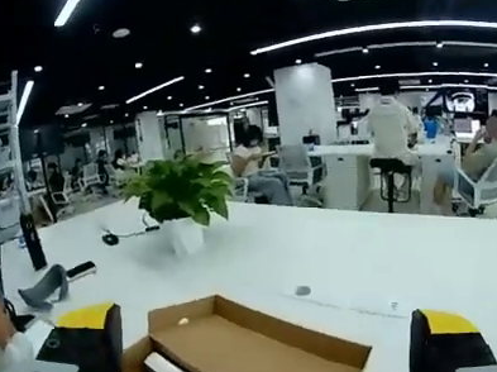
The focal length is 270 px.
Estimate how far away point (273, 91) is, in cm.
539.9
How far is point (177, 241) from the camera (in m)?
0.838
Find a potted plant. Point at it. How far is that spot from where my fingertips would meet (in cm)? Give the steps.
Where the fingertips would meet: at (279, 301), depth ≈ 12.8 cm
Potted plant: at (178, 190), depth ≈ 78.2 cm
Ahead = object depth - fingertip depth = 78.2 - 12.8 = 65.4 cm
Right of the fingertips ≈ -24.9 cm
Down from the fingertips ≈ -6.3 cm
Total distance = √(ahead² + right² + down²) = √(65.4² + (-24.9)² + (-6.3)²) = 70.3 cm
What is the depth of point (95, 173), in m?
5.022
